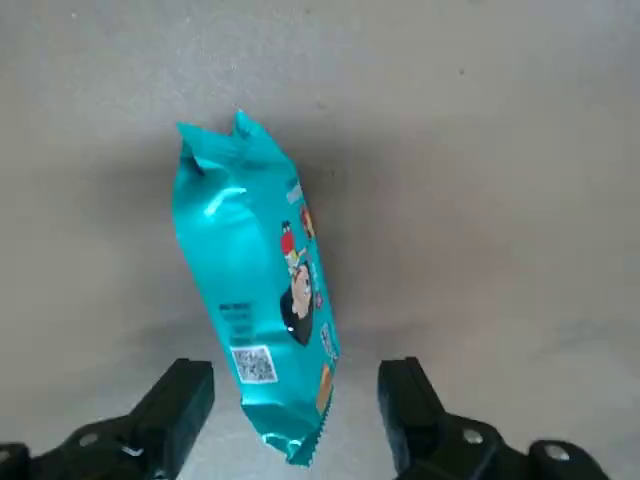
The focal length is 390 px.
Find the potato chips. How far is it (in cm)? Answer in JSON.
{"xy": [255, 291], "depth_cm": 12.6}
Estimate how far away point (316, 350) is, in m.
0.15
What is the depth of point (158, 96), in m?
0.15
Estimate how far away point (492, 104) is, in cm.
17.0
